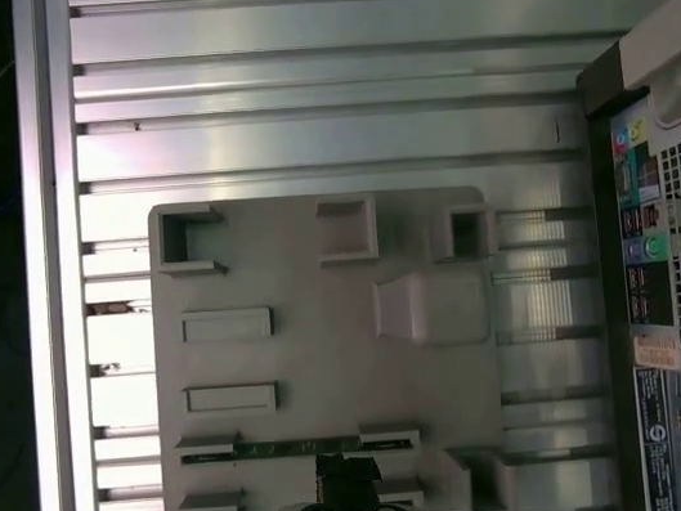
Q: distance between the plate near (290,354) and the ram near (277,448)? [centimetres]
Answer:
I'd say 5.9 cm.
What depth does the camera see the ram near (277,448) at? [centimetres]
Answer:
Roughly 31.0 cm.
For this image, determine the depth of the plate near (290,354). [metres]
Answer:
Maybe 0.319 m.
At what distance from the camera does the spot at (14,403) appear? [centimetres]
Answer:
Close to 107.4 cm.
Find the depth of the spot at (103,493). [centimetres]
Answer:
Roughly 31.2 cm.
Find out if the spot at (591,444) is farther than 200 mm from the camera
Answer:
yep
